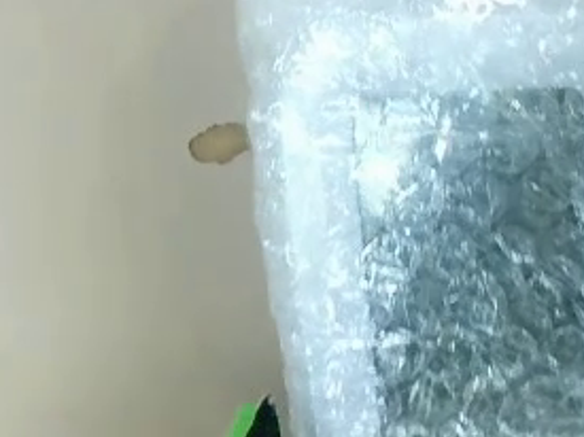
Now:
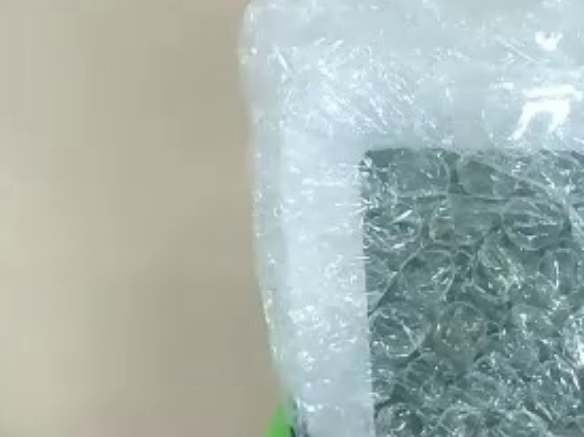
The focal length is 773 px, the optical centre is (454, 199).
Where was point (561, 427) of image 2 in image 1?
moved
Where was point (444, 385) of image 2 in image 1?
moved
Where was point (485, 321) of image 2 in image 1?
moved
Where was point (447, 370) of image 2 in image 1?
moved
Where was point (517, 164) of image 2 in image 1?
moved
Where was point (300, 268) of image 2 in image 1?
moved
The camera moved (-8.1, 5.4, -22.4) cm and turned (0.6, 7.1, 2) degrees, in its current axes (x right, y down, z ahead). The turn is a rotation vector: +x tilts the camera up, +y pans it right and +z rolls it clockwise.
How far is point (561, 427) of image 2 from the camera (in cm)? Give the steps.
In image 1: it moved, so can't triangulate
Depth ≈ 12.4 cm
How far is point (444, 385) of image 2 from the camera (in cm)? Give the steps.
In image 1: it moved, so can't triangulate
Depth ≈ 12.4 cm
